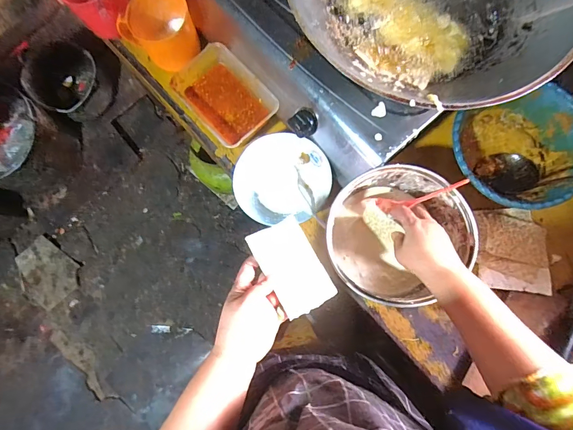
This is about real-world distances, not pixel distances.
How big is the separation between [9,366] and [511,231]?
5.096 feet

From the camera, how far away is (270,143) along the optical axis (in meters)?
0.62

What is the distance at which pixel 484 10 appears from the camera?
1.723 feet

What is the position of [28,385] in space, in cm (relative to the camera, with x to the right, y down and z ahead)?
(-89.7, 59.0, 121.4)

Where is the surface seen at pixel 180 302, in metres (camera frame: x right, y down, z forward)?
(-0.382, 0.314, 1.274)

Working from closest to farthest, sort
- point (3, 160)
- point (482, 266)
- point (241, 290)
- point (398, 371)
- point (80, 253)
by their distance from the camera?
point (241, 290) → point (482, 266) → point (398, 371) → point (3, 160) → point (80, 253)

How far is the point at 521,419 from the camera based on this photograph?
1.049 feet

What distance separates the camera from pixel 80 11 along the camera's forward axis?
673 mm

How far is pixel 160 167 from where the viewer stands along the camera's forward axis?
135.7cm

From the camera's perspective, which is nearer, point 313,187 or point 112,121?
point 313,187

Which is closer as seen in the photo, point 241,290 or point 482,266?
point 241,290

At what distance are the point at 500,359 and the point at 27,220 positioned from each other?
1482 millimetres

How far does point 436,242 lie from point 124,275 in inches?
44.78

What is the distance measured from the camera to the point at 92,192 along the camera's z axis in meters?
1.33

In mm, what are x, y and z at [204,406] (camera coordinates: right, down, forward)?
(-84, 196, 365)

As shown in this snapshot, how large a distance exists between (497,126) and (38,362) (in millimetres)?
1541

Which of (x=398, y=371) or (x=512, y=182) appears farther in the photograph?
(x=398, y=371)

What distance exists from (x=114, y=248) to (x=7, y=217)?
1.187 ft

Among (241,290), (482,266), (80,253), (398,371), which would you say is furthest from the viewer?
(80,253)

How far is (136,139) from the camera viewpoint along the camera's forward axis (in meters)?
1.37

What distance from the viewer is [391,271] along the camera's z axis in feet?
2.01

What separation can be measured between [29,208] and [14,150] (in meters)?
0.25

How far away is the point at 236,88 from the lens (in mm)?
646
